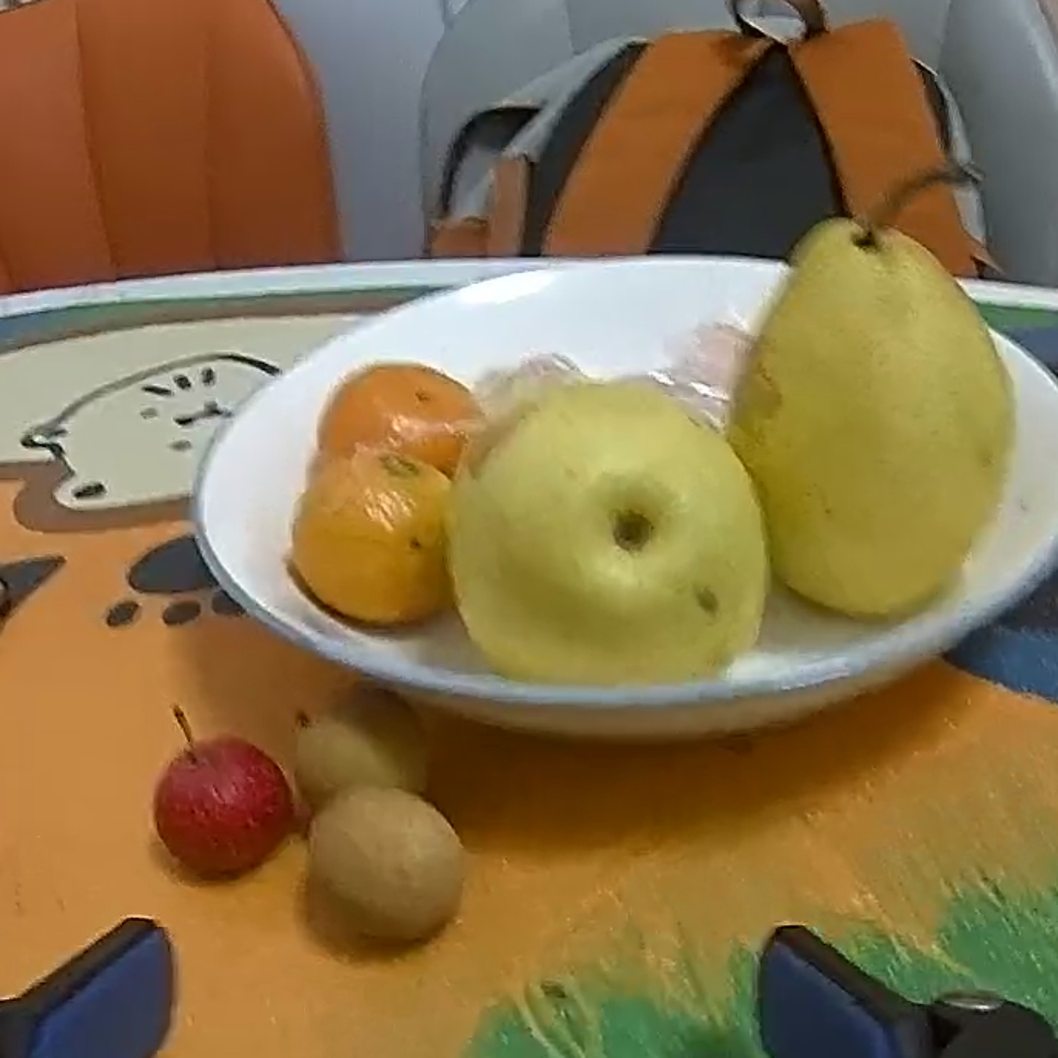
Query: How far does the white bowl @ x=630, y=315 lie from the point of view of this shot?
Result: 0.332 m
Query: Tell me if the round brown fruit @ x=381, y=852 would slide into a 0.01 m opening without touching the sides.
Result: no
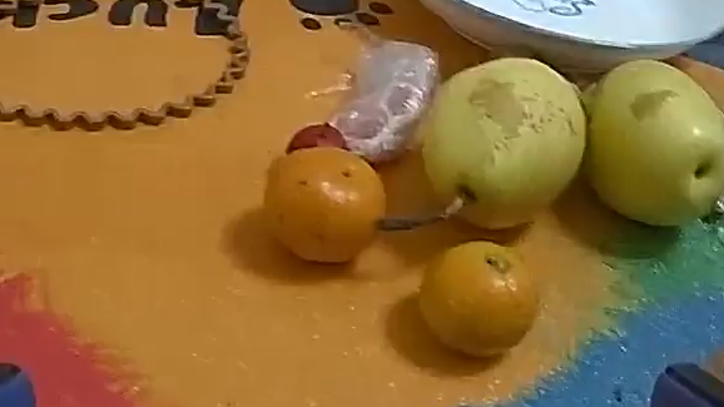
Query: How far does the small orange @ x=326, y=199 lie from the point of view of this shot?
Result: 0.320 m
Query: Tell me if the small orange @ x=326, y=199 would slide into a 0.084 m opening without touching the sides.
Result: yes
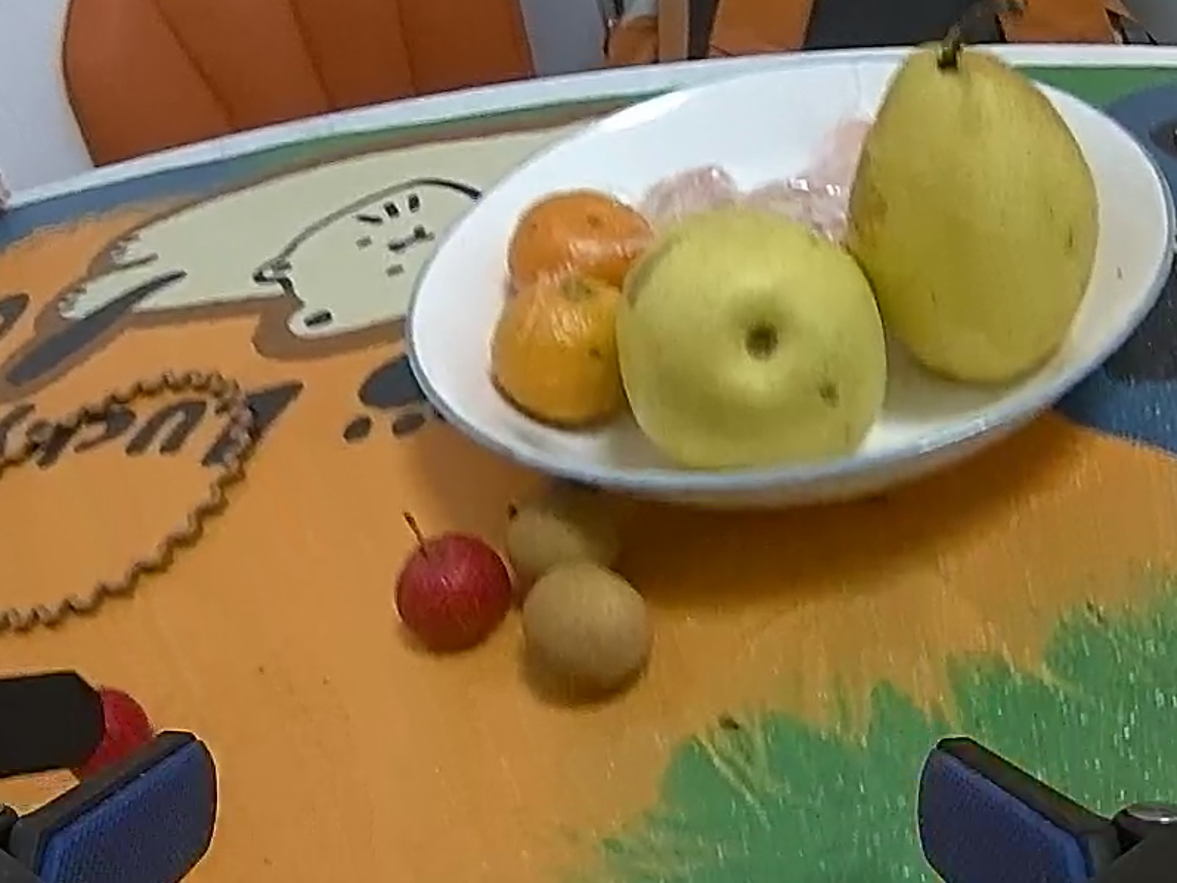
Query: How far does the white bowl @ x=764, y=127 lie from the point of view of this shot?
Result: 0.353 m
